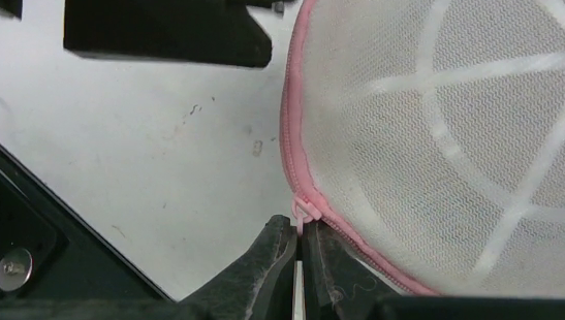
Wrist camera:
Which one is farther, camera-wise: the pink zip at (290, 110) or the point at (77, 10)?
point at (77, 10)
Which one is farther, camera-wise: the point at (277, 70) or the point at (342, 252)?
point at (277, 70)
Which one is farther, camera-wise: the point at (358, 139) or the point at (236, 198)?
point at (236, 198)
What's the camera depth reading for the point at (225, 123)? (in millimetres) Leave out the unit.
316
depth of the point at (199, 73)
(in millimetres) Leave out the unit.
339
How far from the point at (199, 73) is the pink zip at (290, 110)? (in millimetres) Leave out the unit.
213
